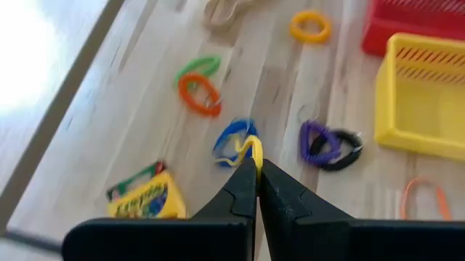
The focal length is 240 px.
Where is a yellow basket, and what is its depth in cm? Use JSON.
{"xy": [420, 79], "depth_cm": 27.3}
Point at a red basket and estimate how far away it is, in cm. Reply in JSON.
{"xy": [426, 17], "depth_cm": 31.2}
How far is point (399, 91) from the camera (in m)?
0.275
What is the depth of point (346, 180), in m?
0.246
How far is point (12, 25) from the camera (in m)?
0.344
